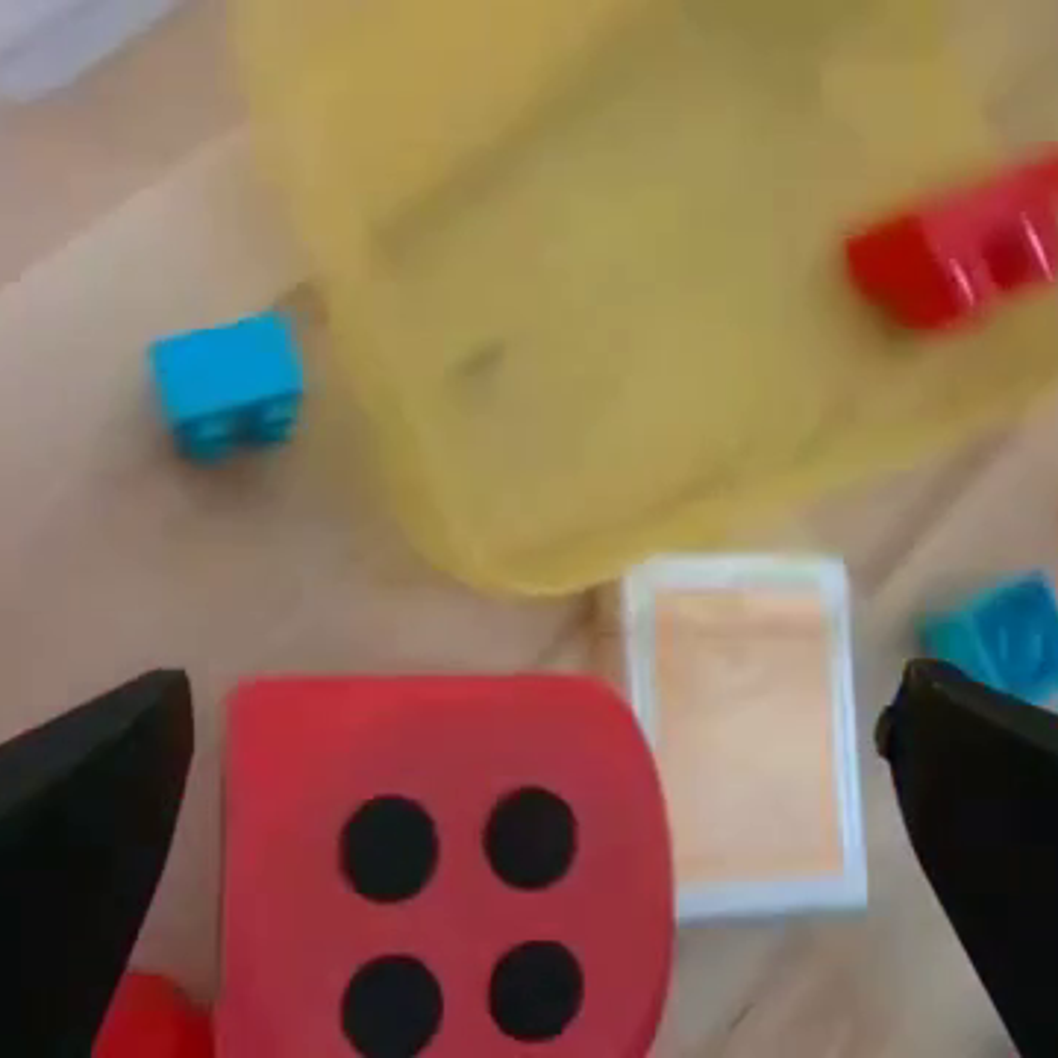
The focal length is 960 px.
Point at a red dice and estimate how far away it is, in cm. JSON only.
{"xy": [448, 847], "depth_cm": 15.3}
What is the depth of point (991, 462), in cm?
29.5
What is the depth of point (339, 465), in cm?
24.4
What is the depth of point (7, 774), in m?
0.078
